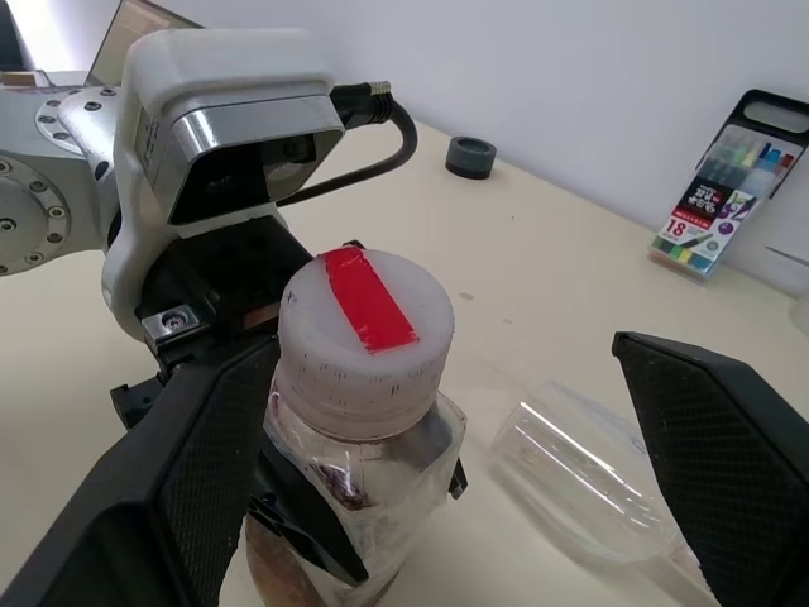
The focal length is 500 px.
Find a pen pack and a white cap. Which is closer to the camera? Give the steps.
Pen pack: pixel (756, 148), depth ~ 52.6 cm
White cap: pixel (352, 392), depth ~ 10.2 cm
Comparison: 10.2 < 52.6
Closer: white cap
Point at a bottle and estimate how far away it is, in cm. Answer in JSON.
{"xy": [360, 417], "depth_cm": 10.8}
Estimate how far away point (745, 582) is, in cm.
6.5
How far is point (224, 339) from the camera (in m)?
0.149
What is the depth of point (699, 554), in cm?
7.5
